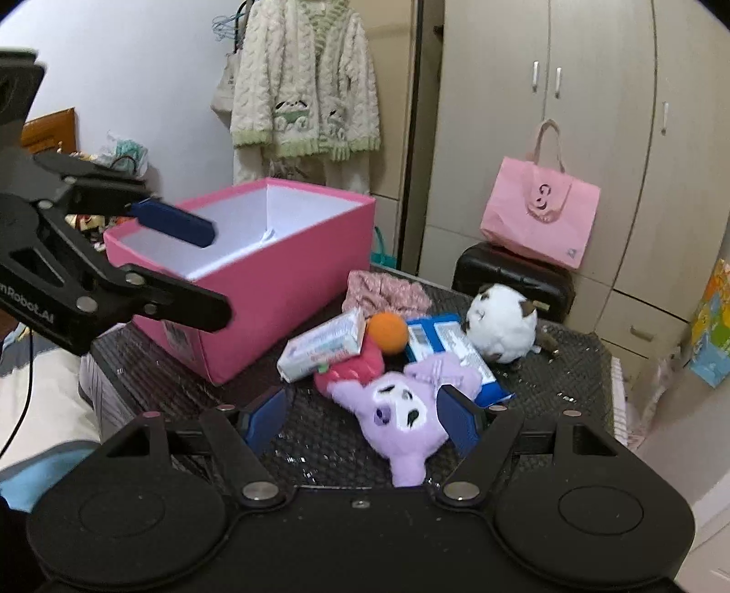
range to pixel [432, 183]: 108.8 cm
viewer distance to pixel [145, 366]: 29.2 cm
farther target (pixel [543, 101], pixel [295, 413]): pixel [543, 101]
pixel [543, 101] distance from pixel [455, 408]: 106.3 cm
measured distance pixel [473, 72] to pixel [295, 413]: 109.4 cm
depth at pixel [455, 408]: 11.2 cm
